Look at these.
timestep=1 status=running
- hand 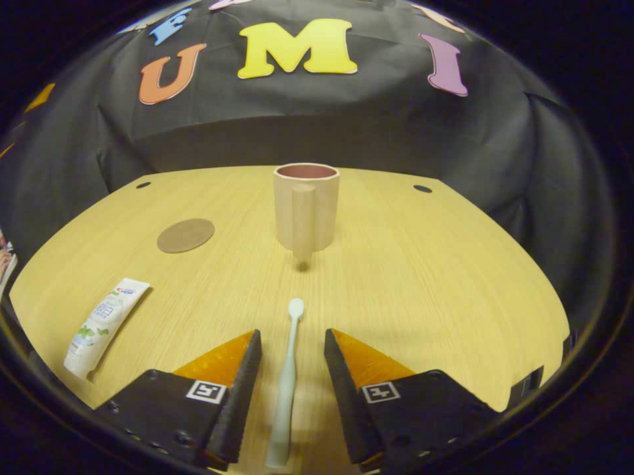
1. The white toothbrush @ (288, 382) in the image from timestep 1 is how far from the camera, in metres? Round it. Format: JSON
{"result_m": 0.11}
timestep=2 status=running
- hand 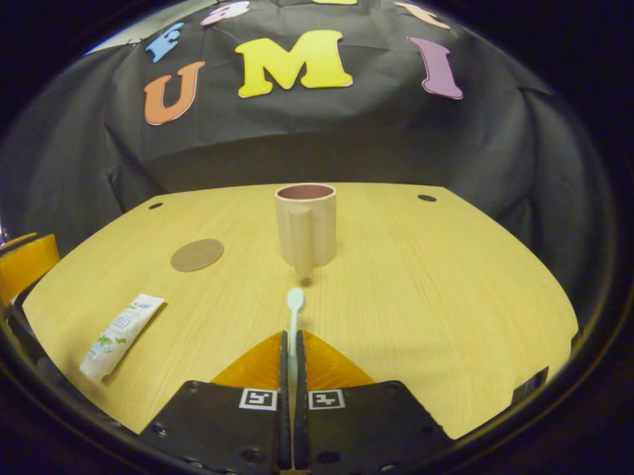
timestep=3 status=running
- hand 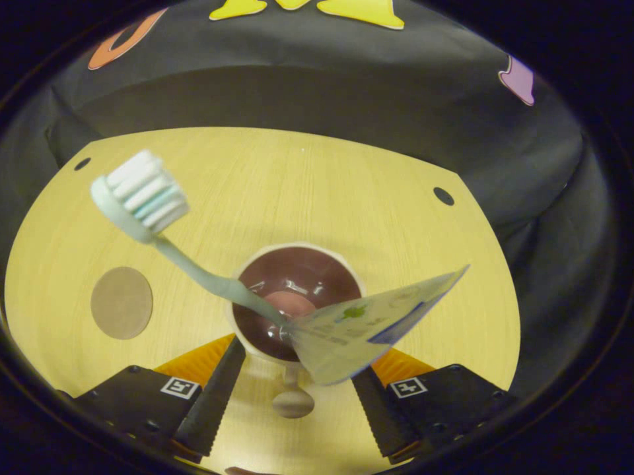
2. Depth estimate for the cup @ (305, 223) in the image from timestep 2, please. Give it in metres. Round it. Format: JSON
{"result_m": 0.20}
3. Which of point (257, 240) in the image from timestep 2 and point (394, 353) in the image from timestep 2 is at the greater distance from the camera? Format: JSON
{"result": "point (257, 240) in the image from timestep 2"}
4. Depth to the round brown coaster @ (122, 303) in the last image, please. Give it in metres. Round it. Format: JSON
{"result_m": 0.13}
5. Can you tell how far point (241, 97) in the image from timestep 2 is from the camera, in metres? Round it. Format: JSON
{"result_m": 0.49}
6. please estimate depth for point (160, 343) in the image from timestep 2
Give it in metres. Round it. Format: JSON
{"result_m": 0.14}
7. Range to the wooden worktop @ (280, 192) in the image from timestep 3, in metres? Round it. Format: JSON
{"result_m": 0.28}
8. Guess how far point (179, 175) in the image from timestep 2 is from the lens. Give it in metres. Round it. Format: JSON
{"result_m": 0.61}
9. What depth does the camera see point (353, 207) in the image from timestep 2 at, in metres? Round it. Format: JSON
{"result_m": 0.45}
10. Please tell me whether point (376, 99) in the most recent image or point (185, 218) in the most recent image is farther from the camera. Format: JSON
{"result": "point (376, 99) in the most recent image"}
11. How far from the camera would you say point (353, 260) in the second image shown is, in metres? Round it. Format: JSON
{"result_m": 0.28}
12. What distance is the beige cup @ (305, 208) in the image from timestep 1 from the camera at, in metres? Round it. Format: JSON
{"result_m": 0.19}
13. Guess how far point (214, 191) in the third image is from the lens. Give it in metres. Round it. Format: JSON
{"result_m": 0.25}
